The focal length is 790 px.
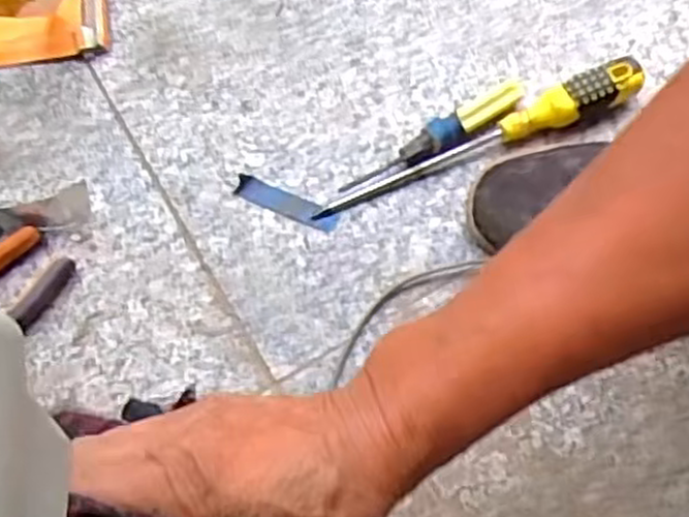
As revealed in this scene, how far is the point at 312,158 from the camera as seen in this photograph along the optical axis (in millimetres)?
554

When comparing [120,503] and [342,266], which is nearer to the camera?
[120,503]

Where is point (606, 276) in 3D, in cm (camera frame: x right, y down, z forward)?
(9.1, 0.6, 27.6)

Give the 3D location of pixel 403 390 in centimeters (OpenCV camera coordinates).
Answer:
(2.2, 4.9, 29.6)

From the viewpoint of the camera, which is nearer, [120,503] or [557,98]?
[120,503]

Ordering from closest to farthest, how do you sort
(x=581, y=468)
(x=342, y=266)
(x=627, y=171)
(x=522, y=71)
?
(x=627, y=171), (x=581, y=468), (x=342, y=266), (x=522, y=71)

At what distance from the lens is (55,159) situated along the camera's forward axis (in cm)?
55.1

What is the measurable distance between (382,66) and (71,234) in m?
0.251

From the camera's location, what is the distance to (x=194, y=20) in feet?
1.947

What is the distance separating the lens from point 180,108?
56.6 centimetres

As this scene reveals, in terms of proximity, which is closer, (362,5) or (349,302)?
(349,302)

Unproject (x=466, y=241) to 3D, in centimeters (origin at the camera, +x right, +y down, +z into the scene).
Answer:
(8.2, -1.1, 53.0)

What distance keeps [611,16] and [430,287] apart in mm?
264

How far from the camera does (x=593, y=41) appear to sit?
59.3cm

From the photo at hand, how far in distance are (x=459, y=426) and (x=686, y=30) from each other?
0.437 m

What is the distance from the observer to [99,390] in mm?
491

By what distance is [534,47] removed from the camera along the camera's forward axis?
590 mm

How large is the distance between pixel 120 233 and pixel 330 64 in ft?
0.642

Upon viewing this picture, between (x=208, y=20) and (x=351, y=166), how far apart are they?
163mm

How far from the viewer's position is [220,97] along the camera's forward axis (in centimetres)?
57.2

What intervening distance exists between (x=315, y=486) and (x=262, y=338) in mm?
224

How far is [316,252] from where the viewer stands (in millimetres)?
526

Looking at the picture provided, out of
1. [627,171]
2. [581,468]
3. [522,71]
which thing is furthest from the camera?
[522,71]
